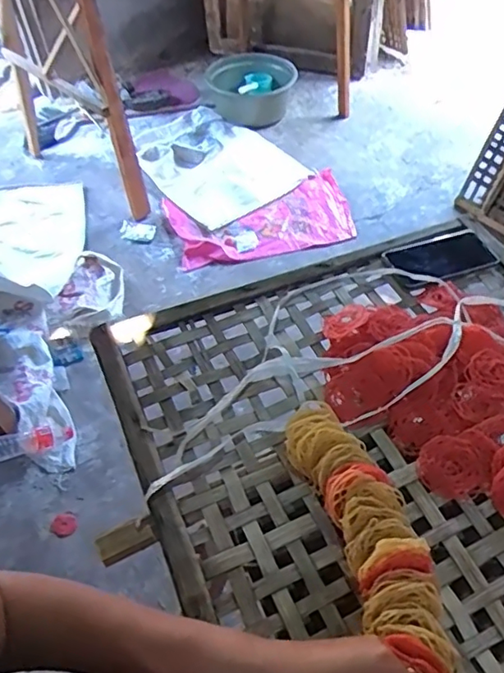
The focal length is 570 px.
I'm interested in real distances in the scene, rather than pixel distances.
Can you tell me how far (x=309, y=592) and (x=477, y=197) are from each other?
2.212 m

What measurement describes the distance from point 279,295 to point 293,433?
0.240 m

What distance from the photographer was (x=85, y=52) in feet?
8.143

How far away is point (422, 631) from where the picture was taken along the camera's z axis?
1.419ft

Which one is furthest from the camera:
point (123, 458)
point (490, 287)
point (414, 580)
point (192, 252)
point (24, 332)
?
point (192, 252)

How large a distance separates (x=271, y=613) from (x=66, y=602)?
0.199 meters

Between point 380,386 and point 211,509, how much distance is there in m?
0.237

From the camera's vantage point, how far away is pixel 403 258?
817 mm

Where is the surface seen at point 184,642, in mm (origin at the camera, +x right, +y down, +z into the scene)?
(-46, 210, 376)

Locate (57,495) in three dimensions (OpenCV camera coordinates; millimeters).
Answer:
(-572, 469, 1667)

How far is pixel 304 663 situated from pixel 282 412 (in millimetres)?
310

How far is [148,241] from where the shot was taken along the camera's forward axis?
2.526 meters

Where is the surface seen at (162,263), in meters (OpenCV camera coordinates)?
(-0.367, -0.295, 2.383)

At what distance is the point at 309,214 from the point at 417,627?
224.2 centimetres

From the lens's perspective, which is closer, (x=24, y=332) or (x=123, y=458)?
(x=123, y=458)

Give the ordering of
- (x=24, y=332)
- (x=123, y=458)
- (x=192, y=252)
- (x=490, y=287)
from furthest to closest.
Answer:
(x=192, y=252) → (x=24, y=332) → (x=123, y=458) → (x=490, y=287)

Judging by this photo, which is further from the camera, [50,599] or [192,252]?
[192,252]

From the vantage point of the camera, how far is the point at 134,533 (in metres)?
0.565

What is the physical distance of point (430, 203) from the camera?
253.1cm

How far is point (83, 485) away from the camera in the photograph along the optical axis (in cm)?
168.8

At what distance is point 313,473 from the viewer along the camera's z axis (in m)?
0.567

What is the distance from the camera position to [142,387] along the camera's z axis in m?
0.675

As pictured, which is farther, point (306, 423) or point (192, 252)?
point (192, 252)
